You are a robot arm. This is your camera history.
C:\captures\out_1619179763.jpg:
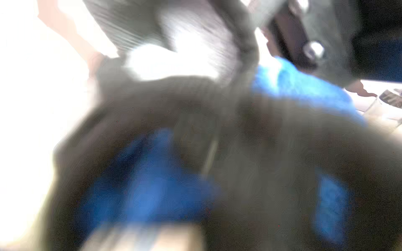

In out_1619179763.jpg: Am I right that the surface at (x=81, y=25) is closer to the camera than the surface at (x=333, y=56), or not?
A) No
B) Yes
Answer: A
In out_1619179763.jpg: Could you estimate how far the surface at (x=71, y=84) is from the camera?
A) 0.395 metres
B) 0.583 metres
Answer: A
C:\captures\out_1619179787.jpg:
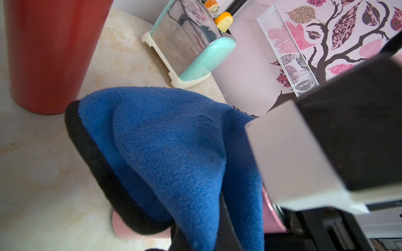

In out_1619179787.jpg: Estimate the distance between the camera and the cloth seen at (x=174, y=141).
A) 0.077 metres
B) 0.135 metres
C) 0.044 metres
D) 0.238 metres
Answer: A
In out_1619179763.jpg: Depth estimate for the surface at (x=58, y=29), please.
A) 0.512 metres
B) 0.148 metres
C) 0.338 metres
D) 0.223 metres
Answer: C
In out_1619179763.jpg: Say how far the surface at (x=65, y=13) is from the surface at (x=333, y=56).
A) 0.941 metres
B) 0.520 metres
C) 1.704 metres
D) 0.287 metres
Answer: B
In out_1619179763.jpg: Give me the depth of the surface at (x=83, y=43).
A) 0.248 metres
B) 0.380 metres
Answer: B
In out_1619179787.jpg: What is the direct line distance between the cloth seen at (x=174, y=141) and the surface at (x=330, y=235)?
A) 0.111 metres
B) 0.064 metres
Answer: A
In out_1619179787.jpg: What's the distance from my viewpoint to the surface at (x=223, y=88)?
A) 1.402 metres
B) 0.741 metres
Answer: B
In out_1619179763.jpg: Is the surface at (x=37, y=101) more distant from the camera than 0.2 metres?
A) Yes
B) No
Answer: A
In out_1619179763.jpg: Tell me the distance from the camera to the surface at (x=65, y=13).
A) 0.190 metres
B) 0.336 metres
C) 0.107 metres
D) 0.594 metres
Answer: B
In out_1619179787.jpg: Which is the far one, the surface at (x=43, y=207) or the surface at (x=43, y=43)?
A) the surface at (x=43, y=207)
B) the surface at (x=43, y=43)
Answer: A
